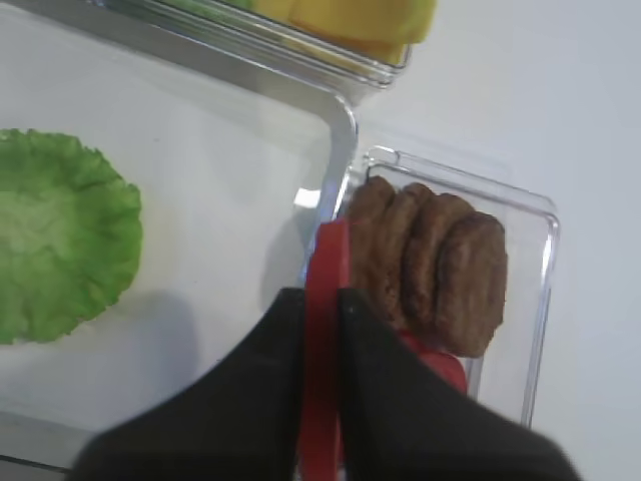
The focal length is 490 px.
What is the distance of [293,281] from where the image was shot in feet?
1.03

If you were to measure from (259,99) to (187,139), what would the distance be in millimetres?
55

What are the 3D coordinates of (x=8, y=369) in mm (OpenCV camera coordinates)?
(-173, 79, 271)

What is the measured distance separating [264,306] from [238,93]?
139mm

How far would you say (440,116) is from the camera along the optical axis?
35.6 centimetres

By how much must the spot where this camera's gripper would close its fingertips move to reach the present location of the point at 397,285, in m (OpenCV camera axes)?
(0.042, 0.008, 0.149)

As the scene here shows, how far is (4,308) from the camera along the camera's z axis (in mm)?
254

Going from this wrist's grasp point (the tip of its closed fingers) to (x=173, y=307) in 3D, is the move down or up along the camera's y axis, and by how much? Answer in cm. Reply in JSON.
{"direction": "down", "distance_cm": 2.4}

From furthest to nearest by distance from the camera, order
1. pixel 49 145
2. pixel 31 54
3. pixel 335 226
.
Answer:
pixel 31 54 > pixel 49 145 > pixel 335 226

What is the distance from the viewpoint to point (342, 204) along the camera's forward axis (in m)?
0.30

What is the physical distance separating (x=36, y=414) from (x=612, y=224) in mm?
410

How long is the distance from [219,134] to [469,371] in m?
0.23

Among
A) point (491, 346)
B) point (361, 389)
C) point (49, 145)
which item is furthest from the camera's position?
point (491, 346)

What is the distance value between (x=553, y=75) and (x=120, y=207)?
330mm

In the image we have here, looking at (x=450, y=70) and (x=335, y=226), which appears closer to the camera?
(x=335, y=226)

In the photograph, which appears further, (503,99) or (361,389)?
(503,99)

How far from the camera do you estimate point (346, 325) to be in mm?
98

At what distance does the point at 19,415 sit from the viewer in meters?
0.27

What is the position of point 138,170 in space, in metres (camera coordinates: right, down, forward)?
(-0.113, -0.033, 0.301)

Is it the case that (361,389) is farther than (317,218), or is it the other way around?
(317,218)

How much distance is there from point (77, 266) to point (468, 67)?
0.30 m

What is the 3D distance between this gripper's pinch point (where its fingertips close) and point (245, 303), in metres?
0.19

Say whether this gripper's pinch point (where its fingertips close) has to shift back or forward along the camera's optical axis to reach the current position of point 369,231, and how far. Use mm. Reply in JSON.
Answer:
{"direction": "forward", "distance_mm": 133}

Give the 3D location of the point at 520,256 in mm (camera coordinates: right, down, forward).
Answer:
(144, 22, 358)

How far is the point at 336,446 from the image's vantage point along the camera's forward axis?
11.6 cm

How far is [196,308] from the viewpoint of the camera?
0.980ft

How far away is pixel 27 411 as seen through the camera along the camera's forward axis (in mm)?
271
